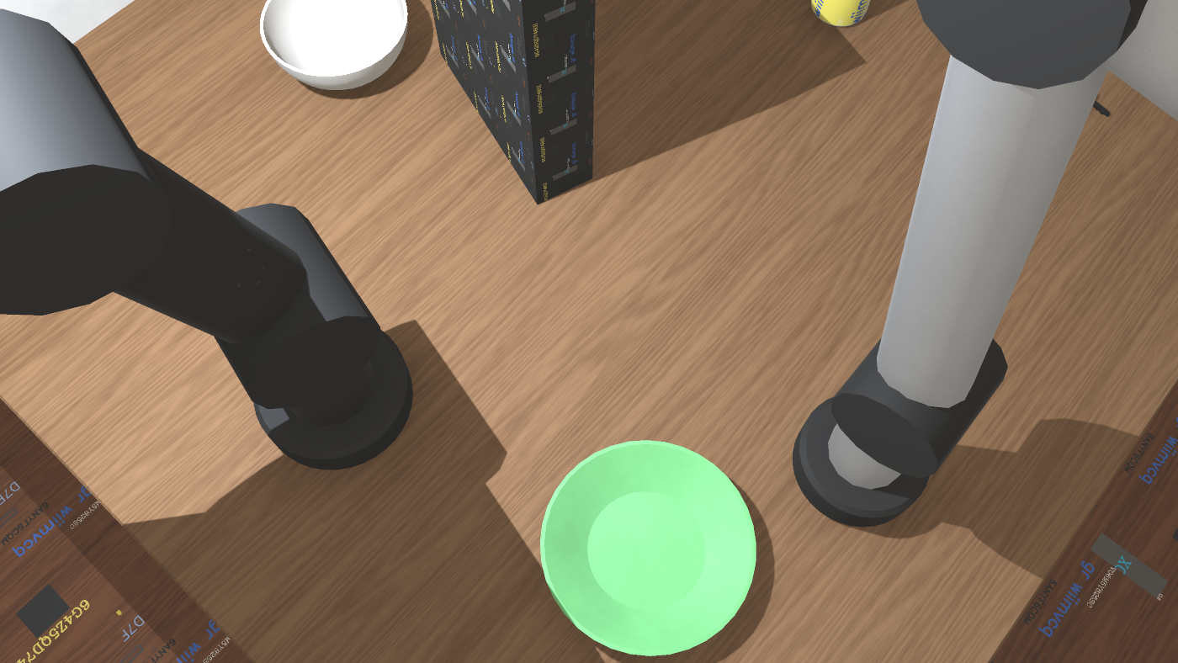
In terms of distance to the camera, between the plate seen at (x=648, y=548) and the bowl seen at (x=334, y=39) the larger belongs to the bowl.
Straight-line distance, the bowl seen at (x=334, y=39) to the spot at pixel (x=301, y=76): 90 millimetres.
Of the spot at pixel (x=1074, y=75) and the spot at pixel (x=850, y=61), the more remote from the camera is the spot at pixel (x=850, y=61).
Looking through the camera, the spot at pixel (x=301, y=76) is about 853 millimetres away.
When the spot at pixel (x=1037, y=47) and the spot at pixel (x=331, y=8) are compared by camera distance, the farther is the spot at pixel (x=331, y=8).
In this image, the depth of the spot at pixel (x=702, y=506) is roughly 732 millimetres.
